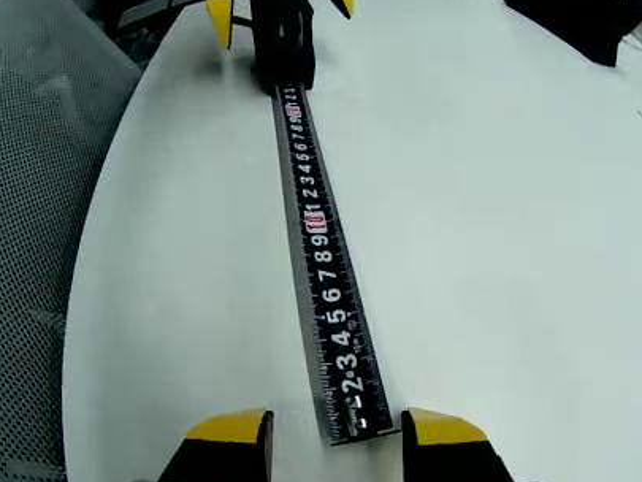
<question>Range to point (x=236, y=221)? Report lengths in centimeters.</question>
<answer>The camera is 18.2 cm from point (x=236, y=221).</answer>
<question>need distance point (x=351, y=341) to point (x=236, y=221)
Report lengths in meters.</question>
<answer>I get 0.093 m.</answer>
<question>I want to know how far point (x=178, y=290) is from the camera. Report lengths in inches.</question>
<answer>Estimated at 6.3 in.</answer>
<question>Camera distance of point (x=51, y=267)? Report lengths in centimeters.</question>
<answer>Close to 17.9 cm.</answer>
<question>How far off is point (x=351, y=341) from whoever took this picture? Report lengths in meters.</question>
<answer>Approximately 0.131 m.</answer>
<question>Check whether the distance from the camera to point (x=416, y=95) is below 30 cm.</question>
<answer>Yes.</answer>
